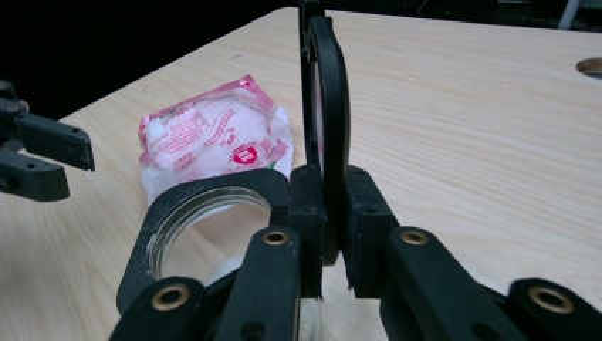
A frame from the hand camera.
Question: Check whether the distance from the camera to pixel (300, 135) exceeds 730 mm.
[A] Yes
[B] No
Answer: [B]

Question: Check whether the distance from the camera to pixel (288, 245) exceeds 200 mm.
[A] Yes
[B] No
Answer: [B]

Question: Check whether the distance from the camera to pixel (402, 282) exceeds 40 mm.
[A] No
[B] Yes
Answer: [B]

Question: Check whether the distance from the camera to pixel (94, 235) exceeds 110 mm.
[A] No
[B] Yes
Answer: [B]

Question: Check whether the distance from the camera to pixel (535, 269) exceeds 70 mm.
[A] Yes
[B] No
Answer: [A]

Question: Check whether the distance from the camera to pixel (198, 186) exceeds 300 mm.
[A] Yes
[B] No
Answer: [B]

